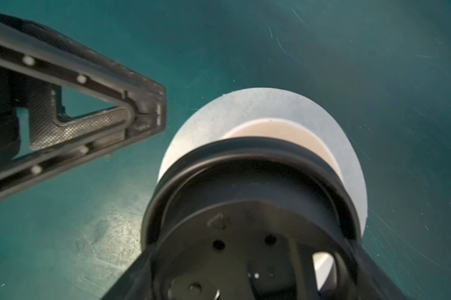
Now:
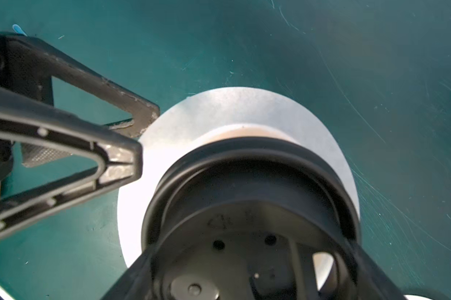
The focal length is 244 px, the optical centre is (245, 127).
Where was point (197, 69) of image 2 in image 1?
[200, 87]
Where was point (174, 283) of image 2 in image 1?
moved
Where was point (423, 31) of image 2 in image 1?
[396, 65]
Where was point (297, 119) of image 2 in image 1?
[314, 116]
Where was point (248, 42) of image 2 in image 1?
[248, 66]
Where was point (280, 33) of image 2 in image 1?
[277, 60]
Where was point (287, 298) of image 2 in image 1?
moved
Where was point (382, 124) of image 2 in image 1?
[366, 143]
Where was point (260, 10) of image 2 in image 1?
[259, 39]
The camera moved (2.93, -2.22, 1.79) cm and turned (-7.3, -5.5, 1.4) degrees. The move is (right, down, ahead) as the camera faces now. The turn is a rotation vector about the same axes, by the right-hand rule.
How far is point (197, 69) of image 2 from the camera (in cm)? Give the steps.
Match in image 1: (200, 87)
Lens distortion: small
With the camera's turn undone = (200, 87) rotated by (7.3, 5.5, -1.4) degrees = (222, 56)
Disparity in x = 222 - 197 = 25 px
Pixels from centre = 222 - 245 = -23 px
Depth = (focal length · move right - pixels from centre · move ahead) / disparity = (244 · 2.93 - (-23) · 1.79) / 25 = (714.92 - (-41.17)) / 25 = 756.09 / 25 = 30.2 cm
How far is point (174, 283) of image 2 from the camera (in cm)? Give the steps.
Match in image 1: it moved, so can't triangulate
Depth ≈ 8.4 cm
